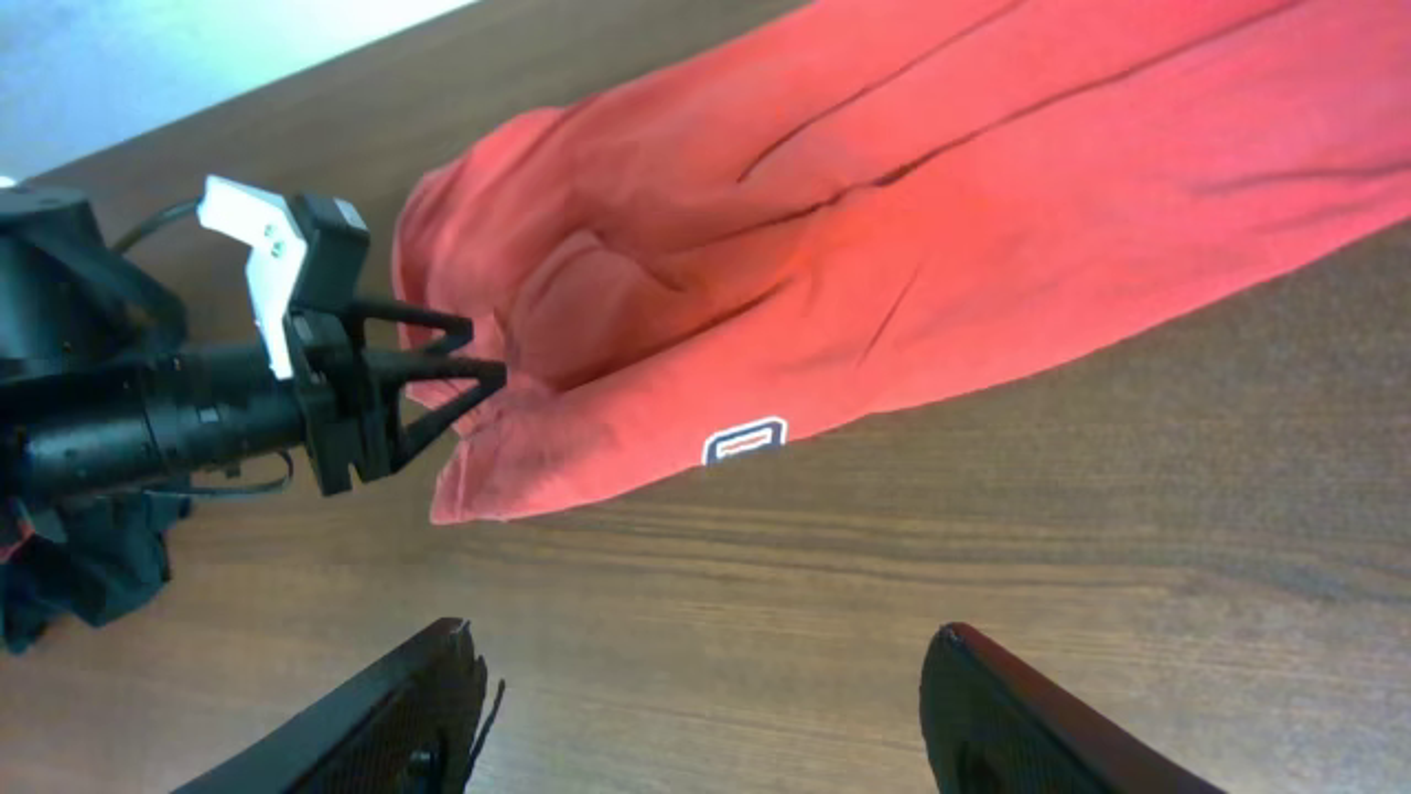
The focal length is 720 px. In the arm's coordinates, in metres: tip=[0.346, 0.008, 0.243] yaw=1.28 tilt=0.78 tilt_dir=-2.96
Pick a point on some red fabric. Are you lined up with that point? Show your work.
Red fabric: pixel (821, 232)
Going straight down, the gripper lands at: (936, 604)
Error right in the image ≈ -0.044 m
Error up in the image ≈ 0.187 m
Image right, in the arm's axes = (cos(yaw), sin(yaw)) = (cos(1.28), sin(1.28)) = (0.287, 0.958)
Image up, in the arm's axes = (-sin(yaw), cos(yaw)) = (-0.958, 0.287)
Move = error right × image right + error up × image up = -0.044 × (0.287, 0.958) + 0.187 × (-0.958, 0.287) = (-0.192, 0.012) m
Goal = tip + move = (0.346, 0.008) + (-0.192, 0.012) = (0.154, 0.020) m
Distance to move = √((-0.192)² + 0.012²) = 0.192 m
Lined up (within 0.02 m)? 0.192 ≥ 0.02, so no
